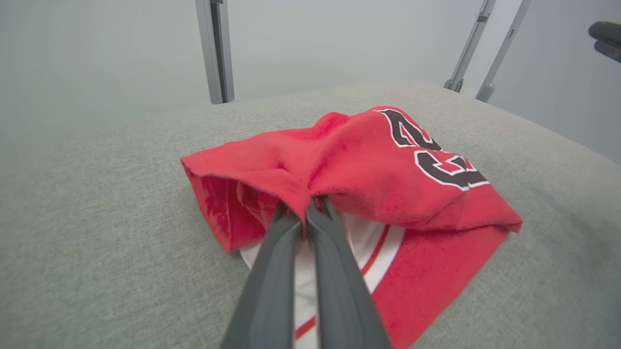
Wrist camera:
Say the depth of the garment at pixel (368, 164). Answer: Roughly 14 centimetres from the viewpoint.
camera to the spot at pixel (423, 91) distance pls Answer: 48 centimetres.
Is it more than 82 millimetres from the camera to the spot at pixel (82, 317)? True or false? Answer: True
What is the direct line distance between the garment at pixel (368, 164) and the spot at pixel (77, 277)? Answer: It comes to 18 centimetres.
